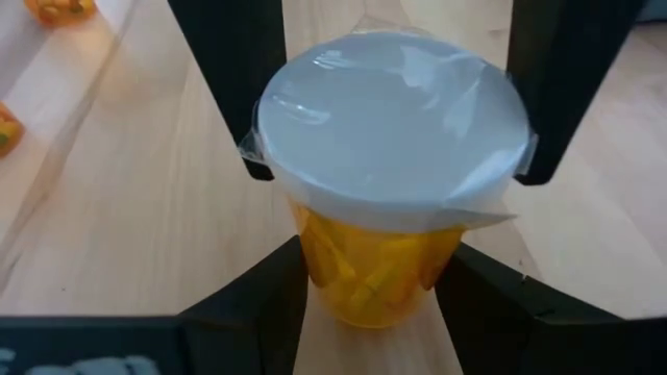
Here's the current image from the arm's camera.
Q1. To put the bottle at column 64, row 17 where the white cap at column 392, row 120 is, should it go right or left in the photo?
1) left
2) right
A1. 2

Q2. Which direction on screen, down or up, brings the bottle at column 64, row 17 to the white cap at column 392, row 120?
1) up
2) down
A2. 2

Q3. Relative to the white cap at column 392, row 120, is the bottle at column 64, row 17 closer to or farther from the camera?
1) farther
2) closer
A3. 1

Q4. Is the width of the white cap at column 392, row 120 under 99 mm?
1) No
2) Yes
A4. 2

